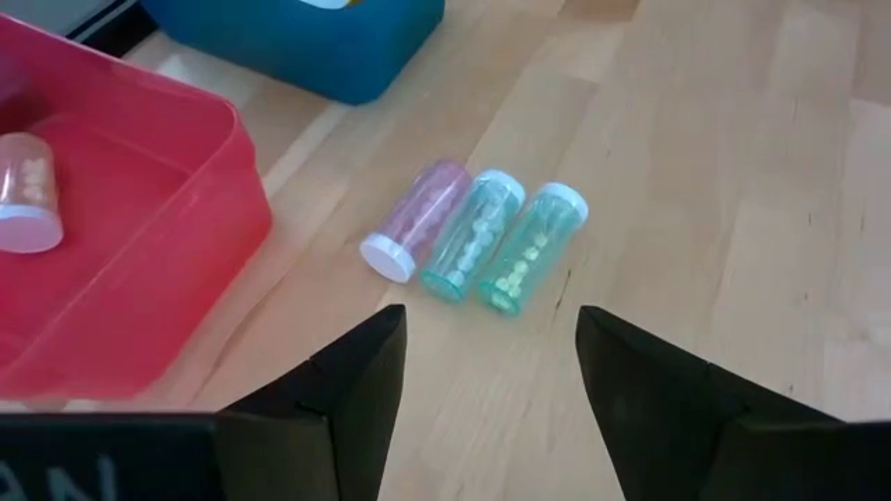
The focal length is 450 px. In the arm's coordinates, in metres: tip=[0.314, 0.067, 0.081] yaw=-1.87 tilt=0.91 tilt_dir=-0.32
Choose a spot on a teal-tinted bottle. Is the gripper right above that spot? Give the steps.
Teal-tinted bottle: at (552, 220)
Where the gripper would land: (468, 419)
Gap right in the image ≈ 0.039 m
Gap up in the image ≈ 0.083 m
Image right, in the arm's axes = (cos(yaw), sin(yaw)) = (cos(-1.87), sin(-1.87)) = (-0.295, -0.956)
Image up, in the arm's axes = (-sin(yaw), cos(yaw)) = (0.956, -0.295)
Move = gap right * image right + gap up * image up = 0.039 * (-0.295, -0.956) + 0.083 * (0.956, -0.295) = (0.068, -0.062) m
Target = tip + move = (0.314, 0.067) + (0.068, -0.062) = (0.382, 0.005) m
Distance to move = sqrt(0.068^2 + (-0.062)^2) = 0.092 m
Lined up (within 0.02 m)? 0.092 >= 0.02, so no
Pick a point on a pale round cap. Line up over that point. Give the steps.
Pale round cap: at (387, 258)
Where the gripper would land: (468, 419)
Gap right in the image ≈ -0.036 m
Gap up in the image ≈ 0.063 m
Image right, in the arm's axes = (cos(yaw), sin(yaw)) = (cos(-1.87), sin(-1.87)) = (-0.295, -0.956)
Image up, in the arm's axes = (-sin(yaw), cos(yaw)) = (0.956, -0.295)
Move = gap right * image right + gap up * image up = -0.036 * (-0.295, -0.956) + 0.063 * (0.956, -0.295) = (0.071, 0.016) m
Target = tip + move = (0.314, 0.067) + (0.071, 0.016) = (0.385, 0.083) m
Distance to move = sqrt(0.071^2 + 0.016^2) = 0.073 m
Lined up before moving (within 0.02 m)? 0.073 >= 0.02, so no
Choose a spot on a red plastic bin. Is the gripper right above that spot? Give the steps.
Red plastic bin: at (106, 298)
Where the gripper would land: (468, 419)
Gap right in the image ≈ -0.123 m
Gap up in the image ≈ 0.024 m
Image right, in the arm's axes = (cos(yaw), sin(yaw)) = (cos(-1.87), sin(-1.87)) = (-0.295, -0.956)
Image up, in the arm's axes = (-sin(yaw), cos(yaw)) = (0.956, -0.295)
Move = gap right * image right + gap up * image up = -0.123 * (-0.295, -0.956) + 0.024 * (0.956, -0.295) = (0.059, 0.111) m
Target = tip + move = (0.314, 0.067) + (0.059, 0.111) = (0.373, 0.178) m
Distance to move = sqrt(0.059^2 + 0.111^2) = 0.126 m
Lined up (within 0.02 m)? 0.126 >= 0.02, so no
